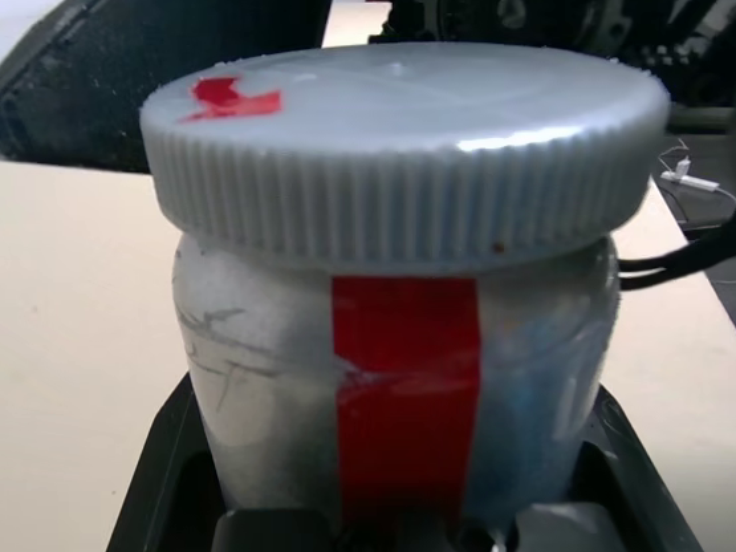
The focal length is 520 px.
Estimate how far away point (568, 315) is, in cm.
6.1
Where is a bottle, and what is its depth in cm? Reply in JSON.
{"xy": [405, 394], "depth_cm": 6.0}
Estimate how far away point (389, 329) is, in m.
0.057
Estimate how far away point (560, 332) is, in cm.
6.1
